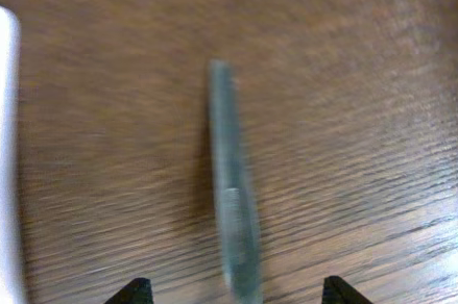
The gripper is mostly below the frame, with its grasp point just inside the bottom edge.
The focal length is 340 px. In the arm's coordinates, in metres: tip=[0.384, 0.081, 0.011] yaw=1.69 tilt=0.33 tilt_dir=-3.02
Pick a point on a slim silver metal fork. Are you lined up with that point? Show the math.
Slim silver metal fork: pixel (233, 195)
Going straight down, the gripper lands at: (238, 265)
Gap right in the picture ≈ -0.002 m
Gap up in the picture ≈ 0.024 m
Picture right, in the arm's axes = (cos(yaw), sin(yaw)) = (cos(1.69), sin(1.69)) = (-0.119, 0.993)
Picture up, in the arm's axes = (-sin(yaw), cos(yaw)) = (-0.993, -0.119)
Move = gap right · picture right + gap up · picture up = -0.002 · (-0.119, 0.993) + 0.024 · (-0.993, -0.119) = (-0.024, -0.005) m
New position = tip + move = (0.384, 0.081) + (-0.024, -0.005) = (0.360, 0.076) m
Length of the move = √((-0.024)² + (-0.005)²) = 0.025 m
Lined up (within 0.02 m)? 0.025 ≥ 0.02, so no
